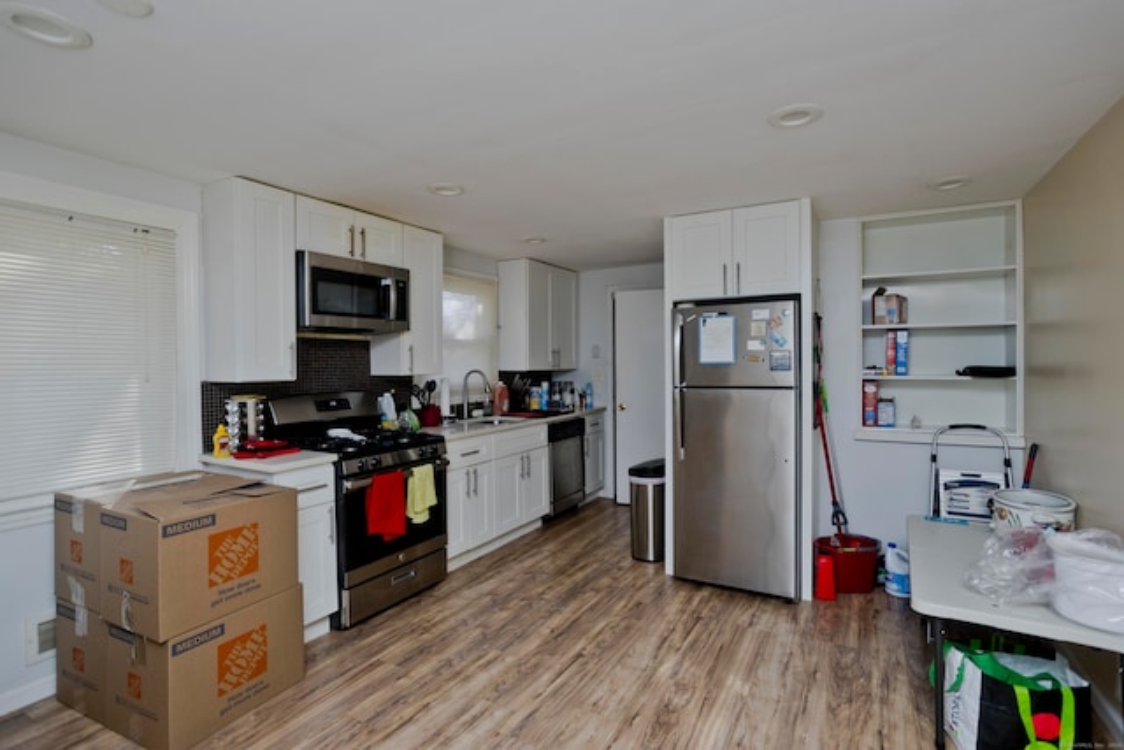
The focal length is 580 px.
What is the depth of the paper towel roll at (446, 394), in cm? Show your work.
Endpoints: (444, 376), (446, 417)
Actual span ≈ 31.8 cm
Span in the image = sqrt((446 - 444)^2 + (417 - 376)^2) = 41 px
Depth = focal length * actual span / span in the image = 580 * 31.8 / 41 = 449.9 cm
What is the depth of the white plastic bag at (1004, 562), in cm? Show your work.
Endpoints: (965, 576), (1054, 576)
Actual span ≈ 30.0 cm
Span in the image = 1054 - 965 = 89 px
Depth = focal length * actual span / span in the image = 580 * 30.0 / 89 = 195.5 cm
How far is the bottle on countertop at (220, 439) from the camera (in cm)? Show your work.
Endpoints: (221, 422), (221, 457)
Actual span ≈ 17.5 cm
Span in the image = 457 - 422 = 35 px
Depth = focal length * actual span / span in the image = 580 * 17.5 / 35 = 290.0 cm
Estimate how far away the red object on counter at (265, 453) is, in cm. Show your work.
Endpoints: (231, 456), (301, 451)
Actual span ≈ 34.1 cm
Span in the image = sqrt((301 - 231)^2 + (456 - 451)^2) = 70 px
Depth = focal length * actual span / span in the image = 580 * 34.1 / 70 = 282.5 cm
